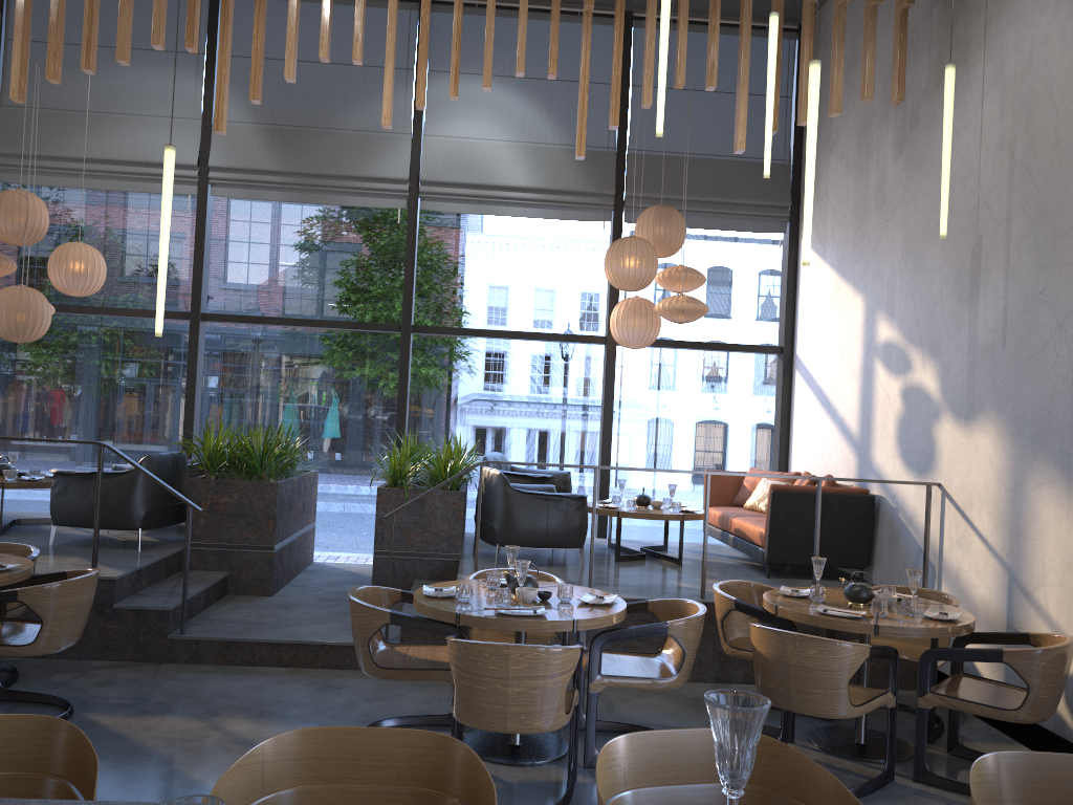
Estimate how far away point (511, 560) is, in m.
5.001
